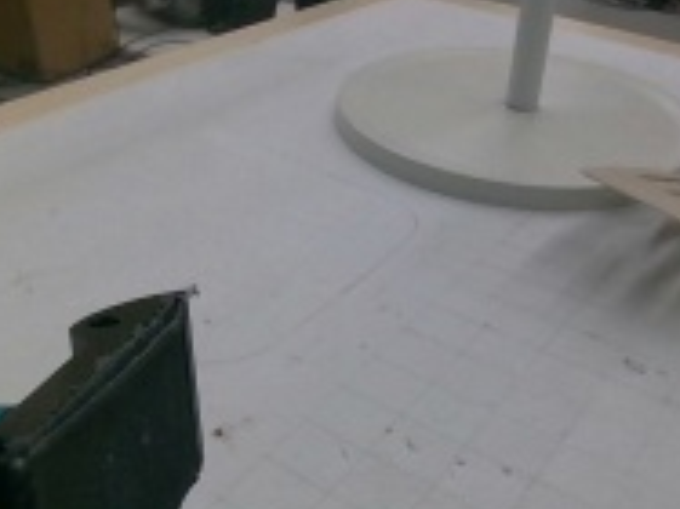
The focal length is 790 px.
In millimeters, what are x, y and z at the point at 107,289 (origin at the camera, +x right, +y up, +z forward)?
(-87, -14, 312)

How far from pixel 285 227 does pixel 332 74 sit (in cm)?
19.4

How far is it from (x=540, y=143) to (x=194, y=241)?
18.5 cm

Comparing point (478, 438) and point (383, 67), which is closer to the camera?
point (478, 438)

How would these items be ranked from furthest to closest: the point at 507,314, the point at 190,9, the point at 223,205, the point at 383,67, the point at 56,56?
1. the point at 190,9
2. the point at 56,56
3. the point at 383,67
4. the point at 223,205
5. the point at 507,314

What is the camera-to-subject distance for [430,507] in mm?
221

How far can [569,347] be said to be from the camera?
0.283m

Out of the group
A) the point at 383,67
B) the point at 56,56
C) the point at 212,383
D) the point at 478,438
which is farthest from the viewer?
the point at 56,56

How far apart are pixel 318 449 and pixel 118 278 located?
121 millimetres

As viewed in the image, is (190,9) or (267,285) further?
(190,9)

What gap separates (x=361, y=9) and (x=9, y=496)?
62.3 centimetres

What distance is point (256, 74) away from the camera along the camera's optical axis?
0.510 m

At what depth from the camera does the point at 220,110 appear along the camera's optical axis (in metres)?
0.460

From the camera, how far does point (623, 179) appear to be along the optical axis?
341mm

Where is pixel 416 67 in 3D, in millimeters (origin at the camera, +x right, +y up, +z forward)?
(49, 117, 499)

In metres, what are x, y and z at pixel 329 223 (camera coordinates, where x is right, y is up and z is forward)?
(-0.004, 0.013, 0.355)

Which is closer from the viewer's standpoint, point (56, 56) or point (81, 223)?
point (81, 223)

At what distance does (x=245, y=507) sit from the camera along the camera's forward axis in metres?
0.222

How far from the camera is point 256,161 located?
0.407 m

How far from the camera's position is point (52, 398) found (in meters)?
0.075

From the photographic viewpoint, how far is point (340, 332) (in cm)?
28.9

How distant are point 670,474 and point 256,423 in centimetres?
13.0

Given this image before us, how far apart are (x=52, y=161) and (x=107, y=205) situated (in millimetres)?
55
